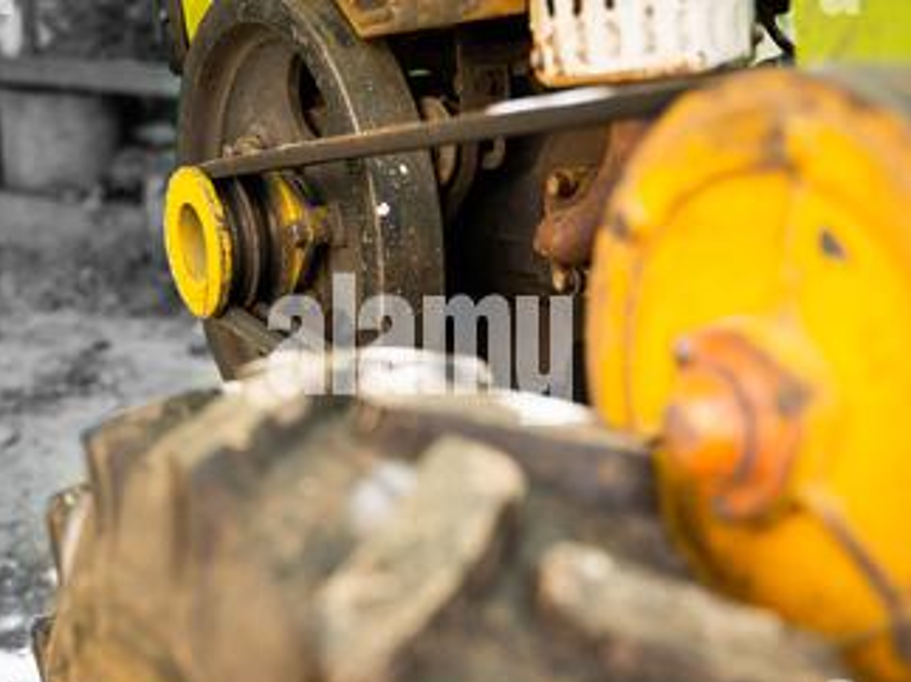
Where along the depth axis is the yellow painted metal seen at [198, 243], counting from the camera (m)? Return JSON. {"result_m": 1.39}
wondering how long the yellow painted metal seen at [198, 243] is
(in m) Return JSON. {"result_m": 0.11}
